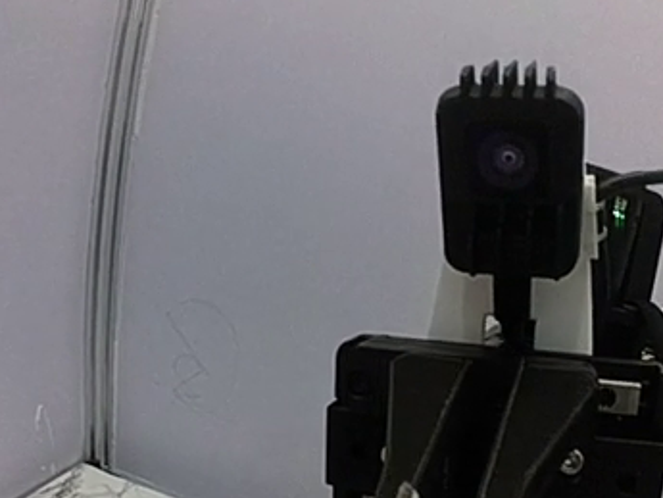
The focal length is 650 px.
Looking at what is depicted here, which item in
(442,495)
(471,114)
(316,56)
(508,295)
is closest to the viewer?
(442,495)

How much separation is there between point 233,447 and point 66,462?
24.6 cm

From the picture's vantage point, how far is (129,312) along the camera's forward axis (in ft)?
2.770

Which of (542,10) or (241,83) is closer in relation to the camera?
(542,10)

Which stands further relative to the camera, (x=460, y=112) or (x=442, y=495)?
(x=460, y=112)

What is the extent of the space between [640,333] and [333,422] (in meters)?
0.146

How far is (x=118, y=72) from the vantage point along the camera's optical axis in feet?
2.602

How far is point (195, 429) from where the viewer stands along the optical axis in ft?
2.706

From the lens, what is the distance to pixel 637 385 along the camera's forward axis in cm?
16.8

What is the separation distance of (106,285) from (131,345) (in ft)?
0.286

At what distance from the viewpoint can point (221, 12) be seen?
2.505ft

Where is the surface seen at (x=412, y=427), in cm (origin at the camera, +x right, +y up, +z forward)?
(1.8, -4.1, 14.4)

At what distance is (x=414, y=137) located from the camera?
694 mm

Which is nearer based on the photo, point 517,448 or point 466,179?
point 517,448

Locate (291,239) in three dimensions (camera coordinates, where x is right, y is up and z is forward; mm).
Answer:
(-47, 11, 754)

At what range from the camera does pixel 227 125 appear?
30.38 inches

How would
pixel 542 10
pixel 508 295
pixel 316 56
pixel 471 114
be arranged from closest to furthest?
pixel 471 114
pixel 508 295
pixel 542 10
pixel 316 56

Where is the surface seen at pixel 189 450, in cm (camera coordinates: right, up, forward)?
(-19.5, -26.6, 83.1)

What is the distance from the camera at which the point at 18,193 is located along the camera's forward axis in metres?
0.684

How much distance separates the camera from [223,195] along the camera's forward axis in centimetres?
78.1

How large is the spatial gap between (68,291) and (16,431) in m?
0.189

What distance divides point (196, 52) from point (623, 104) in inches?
19.75

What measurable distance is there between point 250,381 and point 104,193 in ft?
1.016
